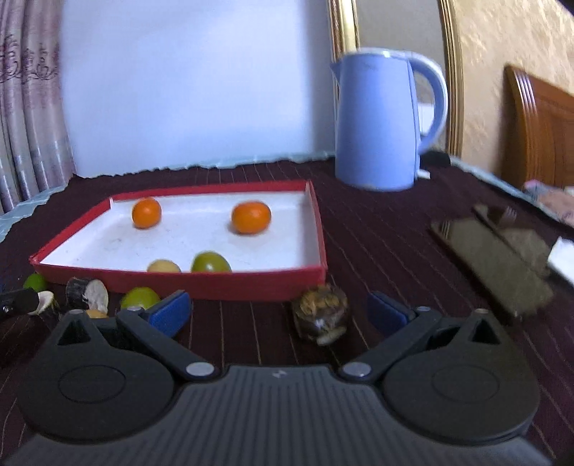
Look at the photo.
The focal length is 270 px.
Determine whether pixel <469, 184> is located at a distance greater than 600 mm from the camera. nope
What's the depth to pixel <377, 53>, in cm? Roughly 33 cm.
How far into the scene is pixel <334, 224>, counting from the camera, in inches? That's 12 in.
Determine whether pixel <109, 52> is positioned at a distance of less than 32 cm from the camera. nope
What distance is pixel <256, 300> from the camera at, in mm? That's 202 mm.
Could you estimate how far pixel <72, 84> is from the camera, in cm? The camera is 82 cm from pixel <72, 84>.
